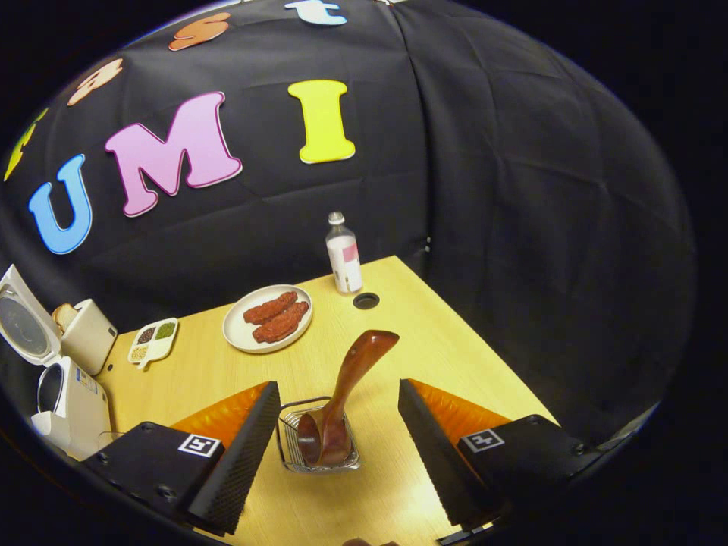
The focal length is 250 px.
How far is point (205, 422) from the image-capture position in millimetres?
73

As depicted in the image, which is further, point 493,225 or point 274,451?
point 493,225

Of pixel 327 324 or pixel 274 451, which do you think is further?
pixel 327 324

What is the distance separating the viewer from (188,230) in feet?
1.68

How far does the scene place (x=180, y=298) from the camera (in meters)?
0.57

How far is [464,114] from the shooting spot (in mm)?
531

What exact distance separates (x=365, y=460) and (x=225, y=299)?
2.055 ft

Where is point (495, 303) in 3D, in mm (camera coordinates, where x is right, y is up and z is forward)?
(454, -114, 744)

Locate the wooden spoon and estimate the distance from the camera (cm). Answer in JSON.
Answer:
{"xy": [342, 391], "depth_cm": 18.6}

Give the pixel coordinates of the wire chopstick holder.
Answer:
[318, 455]

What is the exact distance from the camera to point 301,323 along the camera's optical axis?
1.501ft

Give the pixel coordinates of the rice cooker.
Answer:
(70, 398)

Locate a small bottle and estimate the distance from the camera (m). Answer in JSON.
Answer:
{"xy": [343, 253], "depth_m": 0.476}

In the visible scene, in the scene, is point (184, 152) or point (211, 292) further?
point (211, 292)

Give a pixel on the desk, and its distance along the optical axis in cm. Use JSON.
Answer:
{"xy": [426, 341], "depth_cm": 39.0}

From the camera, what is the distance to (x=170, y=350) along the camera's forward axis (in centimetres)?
40.3

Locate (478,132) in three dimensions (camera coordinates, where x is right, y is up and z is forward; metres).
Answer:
(0.345, 0.456, 0.532)

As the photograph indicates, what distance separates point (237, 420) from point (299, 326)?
0.38m

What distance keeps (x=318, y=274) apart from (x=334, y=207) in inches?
9.42

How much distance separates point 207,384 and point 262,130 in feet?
2.21

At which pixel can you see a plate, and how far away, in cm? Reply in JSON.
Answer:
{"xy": [233, 334], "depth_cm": 43.8}

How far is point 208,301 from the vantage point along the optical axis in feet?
2.04

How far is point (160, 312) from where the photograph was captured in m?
0.55
